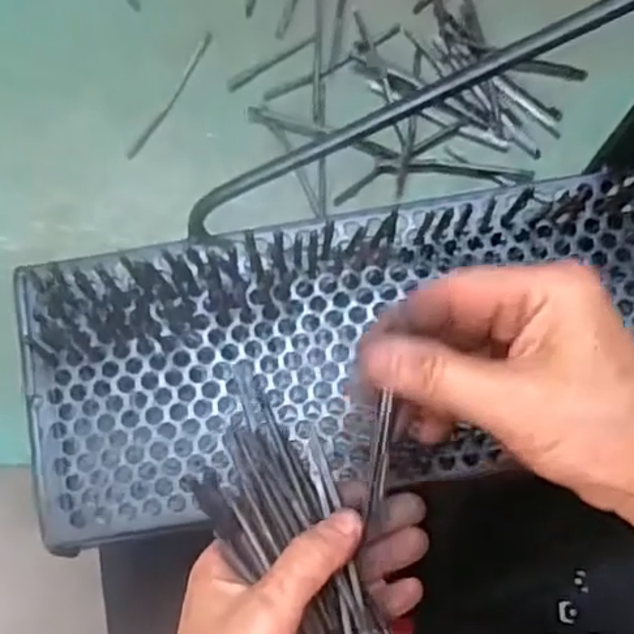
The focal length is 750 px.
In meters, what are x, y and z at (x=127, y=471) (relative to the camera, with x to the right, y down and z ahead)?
(-0.091, 0.075, 0.344)

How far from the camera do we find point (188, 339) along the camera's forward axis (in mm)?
367

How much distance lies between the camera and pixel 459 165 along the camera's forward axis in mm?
497

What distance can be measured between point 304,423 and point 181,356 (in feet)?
0.23

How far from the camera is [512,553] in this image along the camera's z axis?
471mm

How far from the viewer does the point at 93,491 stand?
0.34 meters

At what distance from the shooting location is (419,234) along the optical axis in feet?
1.28

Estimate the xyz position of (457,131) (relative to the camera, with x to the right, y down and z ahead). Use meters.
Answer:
(0.086, -0.110, 0.504)

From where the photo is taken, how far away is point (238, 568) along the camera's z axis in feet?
0.97

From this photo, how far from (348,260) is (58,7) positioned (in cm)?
29.2

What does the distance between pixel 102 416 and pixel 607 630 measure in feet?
1.06

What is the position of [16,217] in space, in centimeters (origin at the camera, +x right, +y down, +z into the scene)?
(-19.4, -6.0, 48.7)

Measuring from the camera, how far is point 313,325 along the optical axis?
37.6 cm

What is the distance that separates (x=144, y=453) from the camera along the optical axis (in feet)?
1.14

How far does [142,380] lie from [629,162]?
0.26 m

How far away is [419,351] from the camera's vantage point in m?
0.28
